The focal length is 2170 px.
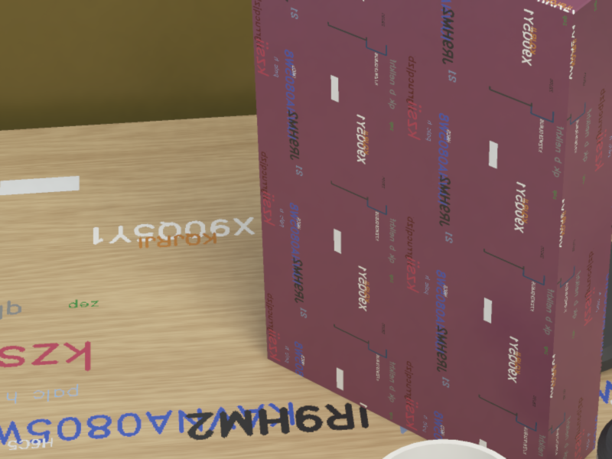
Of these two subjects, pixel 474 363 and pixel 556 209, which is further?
pixel 474 363

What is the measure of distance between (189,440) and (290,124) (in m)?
0.200

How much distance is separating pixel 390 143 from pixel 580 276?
0.121 m

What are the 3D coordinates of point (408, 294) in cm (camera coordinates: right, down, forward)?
(5.6, 3.6, 119.3)

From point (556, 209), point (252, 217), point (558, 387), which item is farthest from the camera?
point (252, 217)

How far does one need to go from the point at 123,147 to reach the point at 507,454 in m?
0.412

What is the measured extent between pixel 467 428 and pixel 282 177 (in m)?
0.175

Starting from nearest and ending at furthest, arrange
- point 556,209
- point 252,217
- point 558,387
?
point 556,209 < point 558,387 < point 252,217

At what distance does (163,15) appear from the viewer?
4.869 feet

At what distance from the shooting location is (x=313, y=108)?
3.828ft

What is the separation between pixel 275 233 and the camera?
4.073 ft

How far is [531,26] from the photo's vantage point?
40.82 inches

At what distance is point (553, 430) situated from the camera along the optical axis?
118.0 centimetres

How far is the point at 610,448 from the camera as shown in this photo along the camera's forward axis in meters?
1.078

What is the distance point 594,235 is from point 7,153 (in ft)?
1.667

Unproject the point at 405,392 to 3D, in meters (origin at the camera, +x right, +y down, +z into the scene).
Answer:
(0.057, 0.093, 1.237)

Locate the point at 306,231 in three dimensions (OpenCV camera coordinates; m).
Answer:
(0.000, 0.001, 1.223)

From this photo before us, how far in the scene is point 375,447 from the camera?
4.078 ft

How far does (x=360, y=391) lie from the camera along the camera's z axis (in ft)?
4.146

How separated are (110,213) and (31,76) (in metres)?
0.136

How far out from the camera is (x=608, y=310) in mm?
1309

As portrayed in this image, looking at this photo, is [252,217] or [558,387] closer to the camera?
[558,387]

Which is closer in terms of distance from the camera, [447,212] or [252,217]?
[447,212]
